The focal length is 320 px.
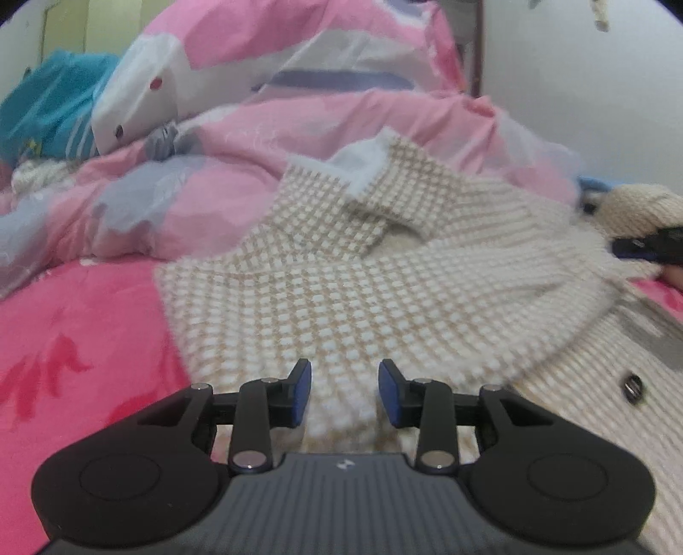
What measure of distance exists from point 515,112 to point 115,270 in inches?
74.88

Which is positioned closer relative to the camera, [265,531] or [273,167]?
[265,531]

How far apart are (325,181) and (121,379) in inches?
10.75

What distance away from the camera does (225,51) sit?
14.04 inches

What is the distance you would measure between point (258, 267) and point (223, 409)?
0.651 feet

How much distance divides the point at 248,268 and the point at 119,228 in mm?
196

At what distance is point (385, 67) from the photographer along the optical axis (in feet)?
1.36

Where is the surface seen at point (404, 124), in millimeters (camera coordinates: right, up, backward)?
(80, 226, -380)

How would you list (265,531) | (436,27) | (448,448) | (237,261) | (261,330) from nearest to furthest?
(265,531) < (448,448) < (261,330) < (237,261) < (436,27)

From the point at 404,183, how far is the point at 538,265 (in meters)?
0.17

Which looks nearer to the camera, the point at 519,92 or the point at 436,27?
the point at 436,27

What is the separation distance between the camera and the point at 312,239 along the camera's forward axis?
305 millimetres

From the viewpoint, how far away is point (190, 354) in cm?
19.4

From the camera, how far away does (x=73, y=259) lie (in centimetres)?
33.3

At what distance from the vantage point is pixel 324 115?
0.38 m

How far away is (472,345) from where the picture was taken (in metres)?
0.20

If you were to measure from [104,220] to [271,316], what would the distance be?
0.924ft

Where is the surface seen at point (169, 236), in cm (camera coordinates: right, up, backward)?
(-19.2, 6.2, -31.0)

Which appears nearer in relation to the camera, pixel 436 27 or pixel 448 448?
pixel 448 448

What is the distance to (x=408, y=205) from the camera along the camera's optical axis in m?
0.33

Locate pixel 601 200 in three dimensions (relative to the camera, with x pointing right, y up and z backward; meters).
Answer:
(0.452, 0.162, -0.409)

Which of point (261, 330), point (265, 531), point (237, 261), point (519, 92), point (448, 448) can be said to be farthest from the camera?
point (519, 92)

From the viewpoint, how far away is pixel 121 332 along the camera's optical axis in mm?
228
